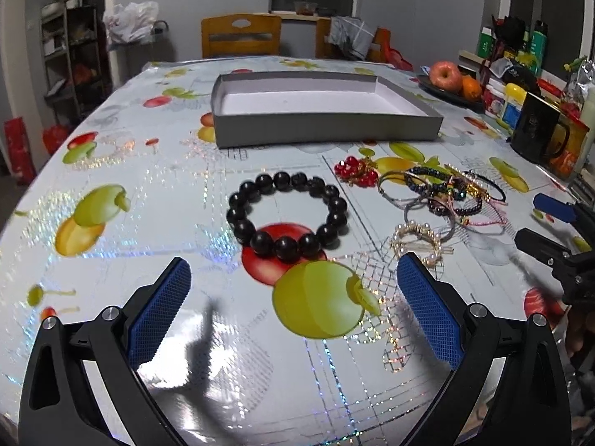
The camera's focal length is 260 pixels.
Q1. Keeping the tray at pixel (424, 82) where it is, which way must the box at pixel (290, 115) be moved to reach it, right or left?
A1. Right.

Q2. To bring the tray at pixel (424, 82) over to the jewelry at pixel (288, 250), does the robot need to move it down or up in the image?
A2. Down.

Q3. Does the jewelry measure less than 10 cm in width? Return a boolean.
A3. True

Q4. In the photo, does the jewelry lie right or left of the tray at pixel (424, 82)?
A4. Left.

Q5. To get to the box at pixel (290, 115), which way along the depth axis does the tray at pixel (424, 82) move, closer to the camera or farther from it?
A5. Closer.

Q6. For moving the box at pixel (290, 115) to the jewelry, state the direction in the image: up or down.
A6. Down.

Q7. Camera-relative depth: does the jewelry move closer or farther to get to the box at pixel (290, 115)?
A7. Farther.

